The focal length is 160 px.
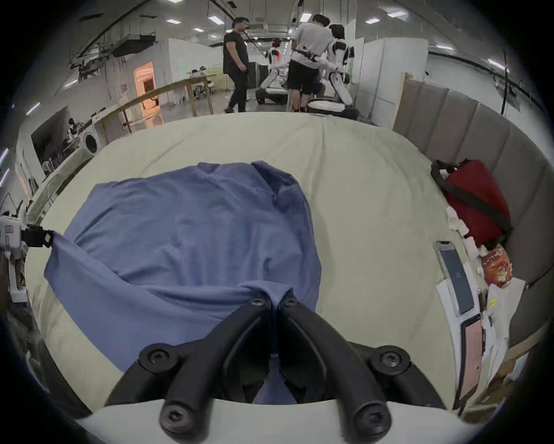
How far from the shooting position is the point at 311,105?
1.795 meters

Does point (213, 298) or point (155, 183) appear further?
point (155, 183)

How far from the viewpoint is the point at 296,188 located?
22.3cm

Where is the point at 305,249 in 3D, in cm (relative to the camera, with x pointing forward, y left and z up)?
(18.2, -3.2, -3.0)

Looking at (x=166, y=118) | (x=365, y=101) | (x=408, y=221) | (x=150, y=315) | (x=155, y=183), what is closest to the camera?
(x=150, y=315)

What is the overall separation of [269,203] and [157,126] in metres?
1.033

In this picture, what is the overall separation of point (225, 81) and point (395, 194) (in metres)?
7.930

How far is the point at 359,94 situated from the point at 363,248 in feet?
12.419

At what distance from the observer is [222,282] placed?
159mm

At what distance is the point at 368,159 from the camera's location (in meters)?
0.379

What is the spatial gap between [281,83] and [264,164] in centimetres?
372.9

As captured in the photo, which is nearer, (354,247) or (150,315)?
(150,315)

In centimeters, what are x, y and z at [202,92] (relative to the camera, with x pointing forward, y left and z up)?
(441.6, 278.7, 481.5)

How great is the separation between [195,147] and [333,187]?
405mm

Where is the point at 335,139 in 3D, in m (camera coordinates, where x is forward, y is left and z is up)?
(0.458, -0.184, 0.262)

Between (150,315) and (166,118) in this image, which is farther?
(166,118)

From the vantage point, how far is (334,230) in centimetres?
22.2

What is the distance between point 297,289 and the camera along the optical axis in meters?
0.154

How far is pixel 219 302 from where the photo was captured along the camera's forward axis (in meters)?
0.135

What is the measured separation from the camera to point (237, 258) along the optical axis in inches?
7.09

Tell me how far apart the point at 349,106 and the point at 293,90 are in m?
0.781

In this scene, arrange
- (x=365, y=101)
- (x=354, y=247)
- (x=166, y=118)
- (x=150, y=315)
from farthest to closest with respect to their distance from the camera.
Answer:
(x=166, y=118)
(x=365, y=101)
(x=354, y=247)
(x=150, y=315)

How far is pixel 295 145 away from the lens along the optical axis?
1.340 feet
